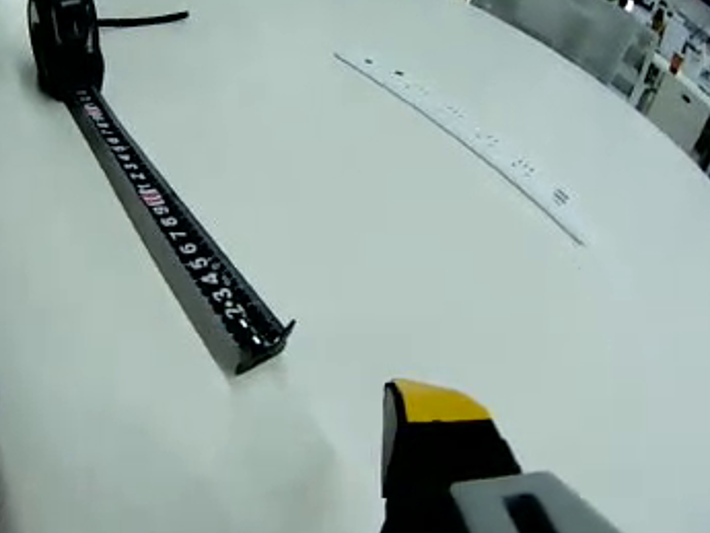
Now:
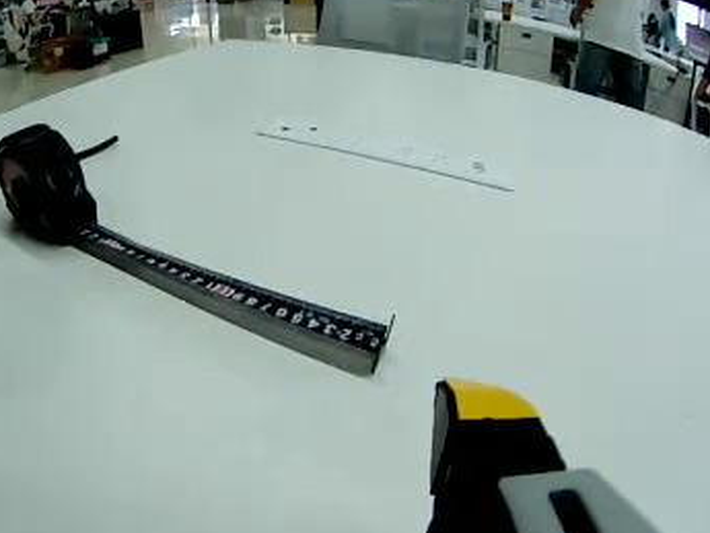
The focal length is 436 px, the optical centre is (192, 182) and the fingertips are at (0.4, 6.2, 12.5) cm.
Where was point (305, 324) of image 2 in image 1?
[201, 274]
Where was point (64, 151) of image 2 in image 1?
[81, 7]
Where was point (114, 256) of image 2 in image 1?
[88, 124]
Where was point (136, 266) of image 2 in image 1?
[99, 141]
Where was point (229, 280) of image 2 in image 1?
[166, 189]
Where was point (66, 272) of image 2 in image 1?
[42, 126]
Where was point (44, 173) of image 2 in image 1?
[53, 24]
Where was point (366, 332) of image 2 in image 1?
[256, 322]
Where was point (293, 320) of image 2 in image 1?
[193, 263]
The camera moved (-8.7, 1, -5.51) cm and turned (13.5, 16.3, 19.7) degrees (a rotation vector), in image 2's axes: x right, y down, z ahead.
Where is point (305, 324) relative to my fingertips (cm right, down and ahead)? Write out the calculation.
Same point in image 1: (201, 274)
Lens distortion: small
With the camera's turn undone = (201, 274) rotated by (-13.5, -16.3, -19.7) degrees = (125, 405)
Shift in x = 125 - 305 = -180 px
Pixels from centre = 125 - 192 = -67 px
Depth = (focal length * move right - pixels from centre * move ahead) / shift = (436 * (-8.7) - (-67) * (-5.51)) / (-180) = (-3793.2 - 369.17) / (-180) = -4162.37 / (-180) = 23.1 cm
Right of the camera ~ 6.4 cm
Down from the camera ~ 8.0 cm
From the fingertips = (right, down, depth) - fingertips = (6.4, 8.0, 23.1) - (0.4, 6.2, 12.5) = (6.0, 1.8, 10.6) cm
Between the fingers? no
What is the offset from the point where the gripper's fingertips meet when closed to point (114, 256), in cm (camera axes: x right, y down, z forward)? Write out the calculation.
Same point in image 1: (88, 124)
Lens distortion: small
With the camera's turn undone = (88, 124) rotated by (-13.5, -16.3, -19.7) degrees = (-53, 292)
Shift in x = -53 - 114 = -167 px
Pixels from centre = -53 - 192 = -245 px
Depth = (focal length * move right - pixels from centre * move ahead) / shift = (436 * (-8.7) - (-245) * (-5.51)) / (-167) = (-3793.2 - 1349.95) / (-167) = -5143.15 / (-167) = 30.8 cm
Right of the camera ~ -5.7 cm
Down from the camera ~ 5.3 cm
From the fingertips = (right, down, depth) - fingertips = (-5.7, 5.3, 30.8) - (0.4, 6.2, 12.5) = (-6.1, -0.9, 18.3) cm
Between the fingers? no
